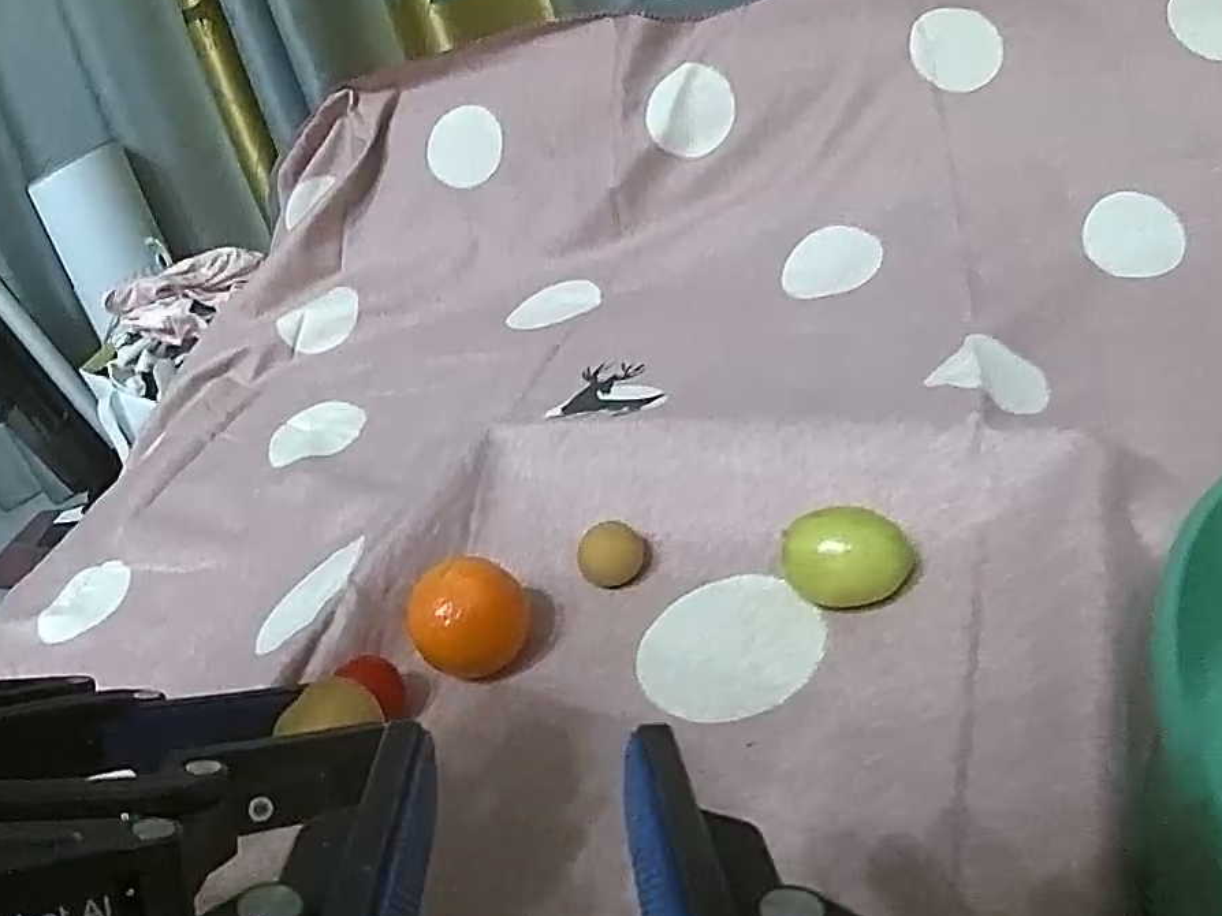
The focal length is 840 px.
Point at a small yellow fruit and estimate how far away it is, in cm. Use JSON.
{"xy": [331, 703], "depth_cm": 18.5}
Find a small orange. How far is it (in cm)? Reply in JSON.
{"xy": [468, 615], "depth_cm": 30.2}
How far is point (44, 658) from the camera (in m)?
0.421
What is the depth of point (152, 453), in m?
0.587
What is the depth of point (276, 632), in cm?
36.5
